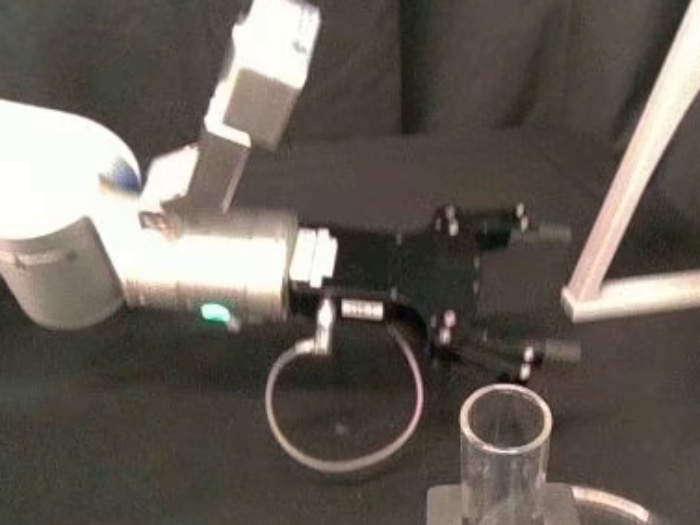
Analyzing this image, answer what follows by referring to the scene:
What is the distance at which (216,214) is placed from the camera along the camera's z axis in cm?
36.9

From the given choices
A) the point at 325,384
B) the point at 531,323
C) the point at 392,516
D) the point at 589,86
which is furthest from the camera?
the point at 589,86

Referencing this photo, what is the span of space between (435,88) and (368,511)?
533 millimetres

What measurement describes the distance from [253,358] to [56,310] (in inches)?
5.78

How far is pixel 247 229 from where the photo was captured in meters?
0.370

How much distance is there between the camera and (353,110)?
79.2 centimetres

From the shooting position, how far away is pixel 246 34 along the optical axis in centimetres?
26.7

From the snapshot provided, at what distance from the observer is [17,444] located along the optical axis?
0.444 metres

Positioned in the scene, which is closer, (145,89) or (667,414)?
(667,414)

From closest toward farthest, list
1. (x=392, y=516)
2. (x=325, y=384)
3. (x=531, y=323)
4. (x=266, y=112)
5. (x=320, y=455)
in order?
(x=266, y=112), (x=392, y=516), (x=320, y=455), (x=325, y=384), (x=531, y=323)

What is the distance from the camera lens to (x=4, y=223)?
348mm

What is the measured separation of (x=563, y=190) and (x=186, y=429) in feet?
1.432

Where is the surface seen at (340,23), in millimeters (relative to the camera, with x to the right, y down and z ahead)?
(-8, -237, 735)

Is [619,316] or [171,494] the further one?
[619,316]

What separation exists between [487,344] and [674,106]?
216 millimetres

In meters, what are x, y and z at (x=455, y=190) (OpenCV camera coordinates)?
(0.104, -0.071, 0.713)

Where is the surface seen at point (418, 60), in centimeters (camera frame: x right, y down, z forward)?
(7.4, -21.6, 78.3)

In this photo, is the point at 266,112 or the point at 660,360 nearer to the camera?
the point at 266,112

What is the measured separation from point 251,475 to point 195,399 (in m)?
0.075

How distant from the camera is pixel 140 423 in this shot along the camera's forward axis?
1.491 feet

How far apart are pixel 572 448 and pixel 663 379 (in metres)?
0.096

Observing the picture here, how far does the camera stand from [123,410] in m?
0.464

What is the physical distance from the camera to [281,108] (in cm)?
27.4
